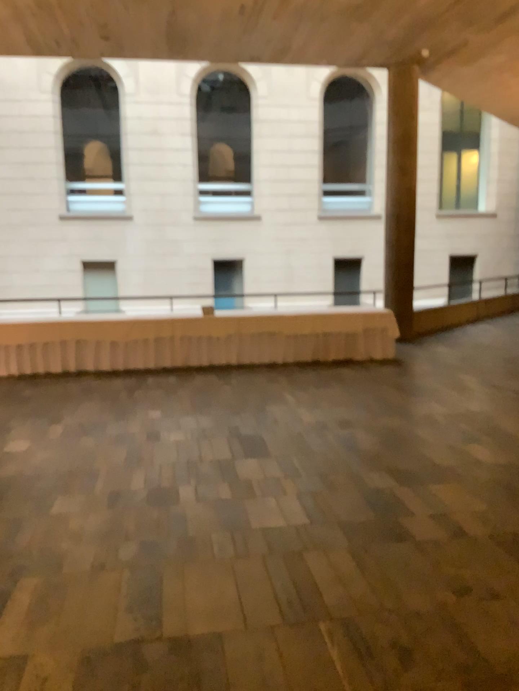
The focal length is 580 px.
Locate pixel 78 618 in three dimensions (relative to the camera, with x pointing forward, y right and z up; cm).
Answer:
(255, -79, -123)

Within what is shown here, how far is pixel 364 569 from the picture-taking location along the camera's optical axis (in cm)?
287

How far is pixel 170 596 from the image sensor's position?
2.69 meters

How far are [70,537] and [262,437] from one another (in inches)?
80.3

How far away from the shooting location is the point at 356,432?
4.99 meters

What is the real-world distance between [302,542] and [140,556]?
0.86 metres

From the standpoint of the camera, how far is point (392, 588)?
8.88ft

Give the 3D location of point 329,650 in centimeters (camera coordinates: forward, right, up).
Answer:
(232, 28, -125)

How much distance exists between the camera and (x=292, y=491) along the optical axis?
3844mm

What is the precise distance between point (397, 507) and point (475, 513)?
0.45 meters

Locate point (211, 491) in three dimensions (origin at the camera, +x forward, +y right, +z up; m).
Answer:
(3.88, -0.32, -1.02)

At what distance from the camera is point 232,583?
9.12ft

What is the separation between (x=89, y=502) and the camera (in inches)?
147

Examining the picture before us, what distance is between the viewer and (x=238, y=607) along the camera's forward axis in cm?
259

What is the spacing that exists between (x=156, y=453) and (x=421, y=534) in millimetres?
2236

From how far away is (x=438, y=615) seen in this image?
2.51 meters
